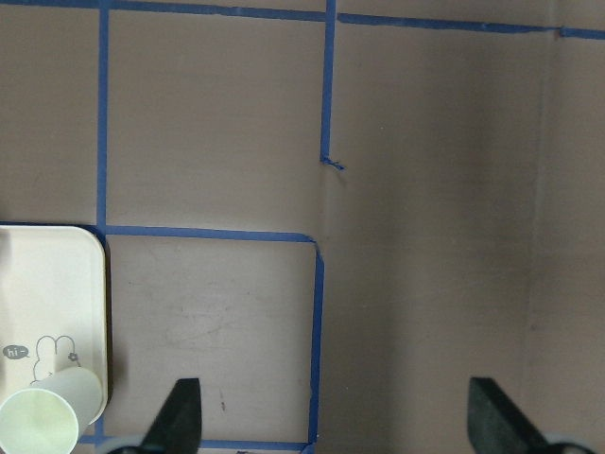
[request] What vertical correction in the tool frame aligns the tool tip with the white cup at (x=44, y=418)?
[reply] Down 16.0 cm
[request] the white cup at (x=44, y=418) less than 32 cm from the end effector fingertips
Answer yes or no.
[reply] No
